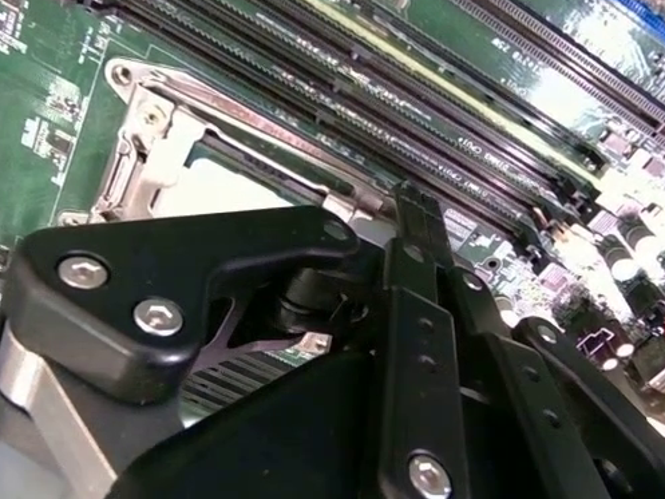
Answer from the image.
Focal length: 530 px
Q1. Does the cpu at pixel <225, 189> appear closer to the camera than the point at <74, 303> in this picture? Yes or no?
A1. no

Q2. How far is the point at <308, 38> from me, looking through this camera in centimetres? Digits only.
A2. 13.9

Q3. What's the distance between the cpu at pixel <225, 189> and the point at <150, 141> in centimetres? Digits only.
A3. 2.6

